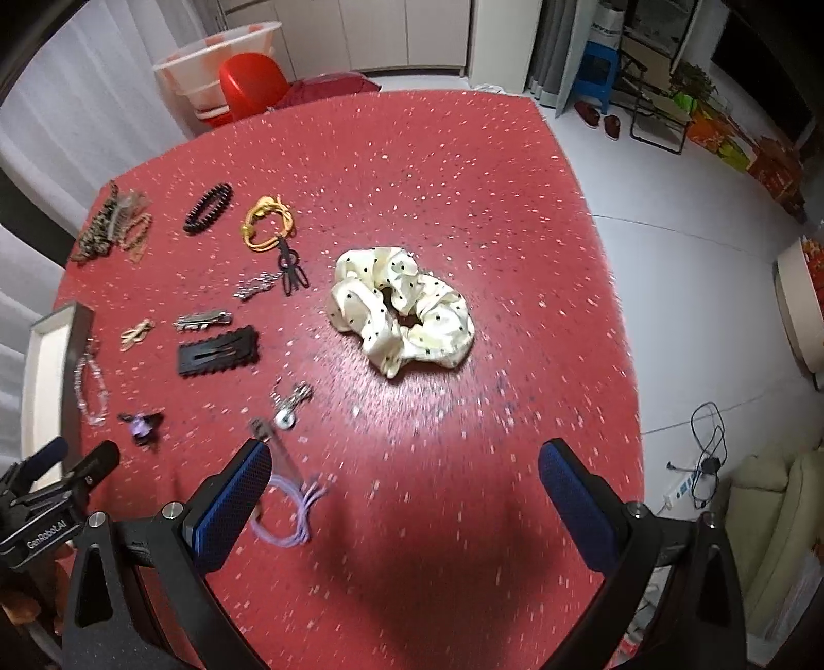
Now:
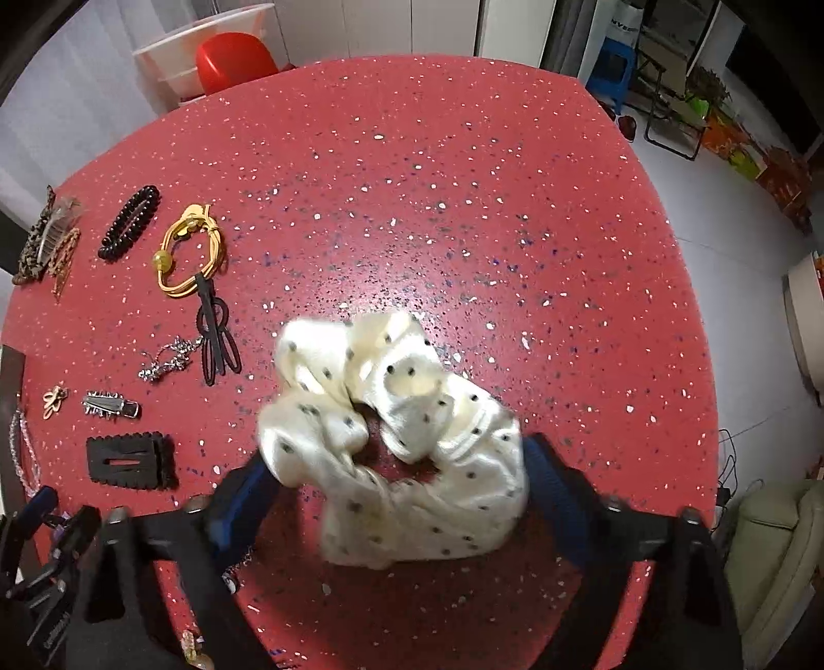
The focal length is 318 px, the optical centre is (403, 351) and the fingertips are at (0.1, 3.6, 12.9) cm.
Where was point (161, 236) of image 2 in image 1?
[242, 216]
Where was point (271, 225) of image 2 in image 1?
[322, 210]
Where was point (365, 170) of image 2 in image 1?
[378, 178]
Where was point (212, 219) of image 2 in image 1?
[284, 205]
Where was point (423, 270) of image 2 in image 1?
[411, 232]
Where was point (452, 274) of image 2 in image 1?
[428, 234]
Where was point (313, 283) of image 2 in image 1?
[351, 240]
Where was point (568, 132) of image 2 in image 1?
[513, 143]
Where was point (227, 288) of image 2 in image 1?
[297, 245]
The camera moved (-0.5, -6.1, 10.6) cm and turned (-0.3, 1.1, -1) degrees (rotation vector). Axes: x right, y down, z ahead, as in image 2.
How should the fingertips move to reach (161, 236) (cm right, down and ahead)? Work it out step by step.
In image 1: (242, 216)
Lens distortion: too large to triangulate
Depth ≈ 15.2 cm
Right of the camera ≈ -15.8 cm
Down from the camera ≈ -7.5 cm
Offset = (right, down, depth) - fingertips = (-15.8, -7.5, 15.2) - (0.1, 3.6, 12.9) = (-15.9, -11.1, 2.3) cm
Between the fingers? no
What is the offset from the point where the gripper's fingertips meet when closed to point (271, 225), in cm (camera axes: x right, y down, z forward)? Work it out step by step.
In image 1: (322, 210)
Lens distortion: large, but it has little effect on this depth
Corrected for the turn = (322, 210) rotated by (0.3, -1.1, 1) degrees = (318, 206)
Parallax in x = 318 - 271 = 47 px
Pixels from centre = 318 - 403 = -85 px
Depth = (focal length · move right - pixels from centre · move ahead) / parallax = (318 · (-0.5) - (-85) · 10.6) / 47 = (-159 - (-901)) / 47 = 742 / 47 = 15.8 cm
Right of the camera ≈ -7.4 cm
Down from the camera ≈ -7.1 cm
Offset = (right, down, depth) - fingertips = (-7.4, -7.1, 15.8) - (0.1, 3.6, 12.9) = (-7.5, -10.7, 2.9) cm
Between the fingers? no
